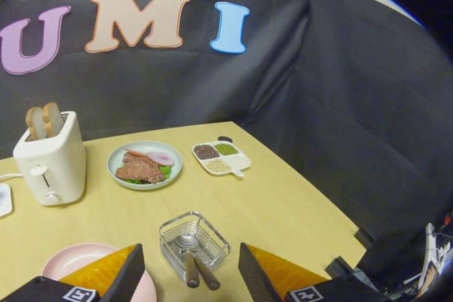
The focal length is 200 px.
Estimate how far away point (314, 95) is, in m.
0.785
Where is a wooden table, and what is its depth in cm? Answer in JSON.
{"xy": [278, 211], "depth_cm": 45.2}
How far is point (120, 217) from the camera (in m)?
0.379
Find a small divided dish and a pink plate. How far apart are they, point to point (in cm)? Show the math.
Small divided dish: pixel (221, 158), depth ≈ 57.9 cm
Pink plate: pixel (77, 259), depth ≈ 26.6 cm
Offset in the image plane ≈ 36.3 cm
Depth offset = 57.9 - 26.6 = 31.3 cm
Straight-line distance = sqrt(offset in the image plane^2 + depth offset^2) = sqrt(36.3^2 + 31.3^2) = 47.9 cm
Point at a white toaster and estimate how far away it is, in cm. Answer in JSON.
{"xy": [53, 163], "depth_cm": 29.6}
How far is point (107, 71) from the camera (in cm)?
55.2
